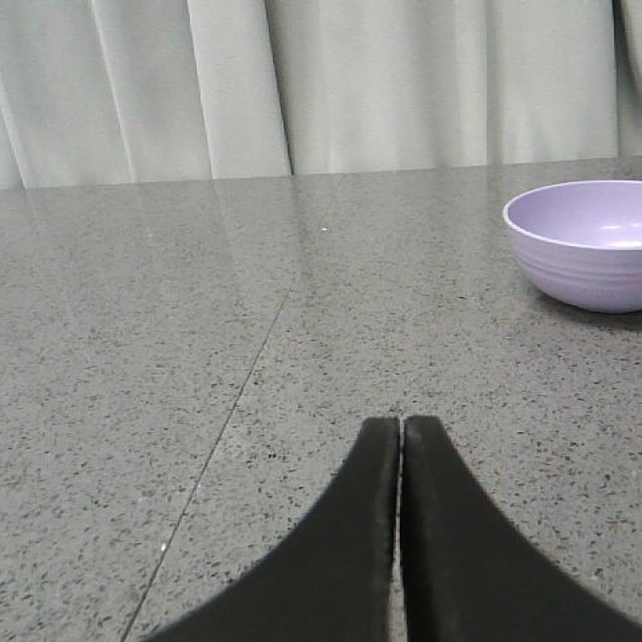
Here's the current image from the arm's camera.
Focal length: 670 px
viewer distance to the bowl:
35.8 cm
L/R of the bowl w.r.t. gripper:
Right
